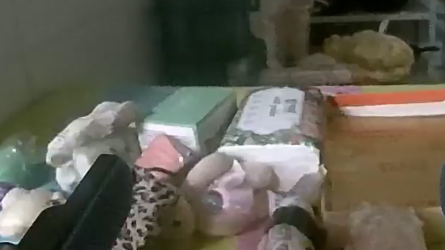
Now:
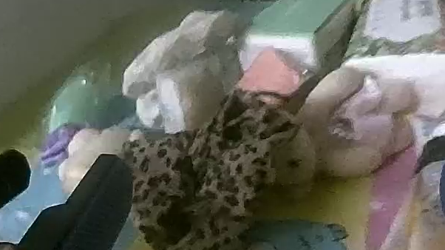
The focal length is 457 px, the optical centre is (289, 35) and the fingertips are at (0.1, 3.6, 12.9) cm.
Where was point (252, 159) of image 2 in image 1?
[143, 217]
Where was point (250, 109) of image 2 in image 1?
[143, 181]
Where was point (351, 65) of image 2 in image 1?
[223, 151]
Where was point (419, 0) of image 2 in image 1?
[287, 98]
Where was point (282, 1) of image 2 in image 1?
[176, 94]
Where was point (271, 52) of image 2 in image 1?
[164, 137]
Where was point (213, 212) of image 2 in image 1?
out of view
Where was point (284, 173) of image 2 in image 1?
[169, 230]
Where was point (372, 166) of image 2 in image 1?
[237, 228]
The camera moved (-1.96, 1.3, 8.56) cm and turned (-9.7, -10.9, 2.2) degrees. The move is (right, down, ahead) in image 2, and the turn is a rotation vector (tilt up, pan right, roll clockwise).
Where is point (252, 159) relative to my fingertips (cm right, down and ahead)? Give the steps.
Match in image 1: (143, 217)
Lens distortion: too large to triangulate
Depth ~ 21.5 cm
Right of the camera ~ -1.8 cm
Down from the camera ~ 6.0 cm
From the fingertips = (right, down, depth) - fingertips = (-1.8, 6.0, 21.5) - (0.1, 3.6, 12.9) = (-1.9, 2.4, 8.6) cm
Between the fingers? no
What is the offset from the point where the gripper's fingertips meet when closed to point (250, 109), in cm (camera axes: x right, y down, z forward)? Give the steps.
Match in image 1: (143, 181)
Lens distortion: too large to triangulate
Depth ~ 24.3 cm
Right of the camera = (x - centre x) * depth / focal length = (250 - 289) * 24.3 / 457 = -2.1 cm
Down from the camera = (y - centre y) * depth / focal length = (109 - 35) * 24.3 / 457 = 3.9 cm
From the fingertips = (right, down, depth) - fingertips = (-2.1, 3.9, 24.3) - (0.1, 3.6, 12.9) = (-2.2, 0.3, 11.4) cm
Between the fingers? no
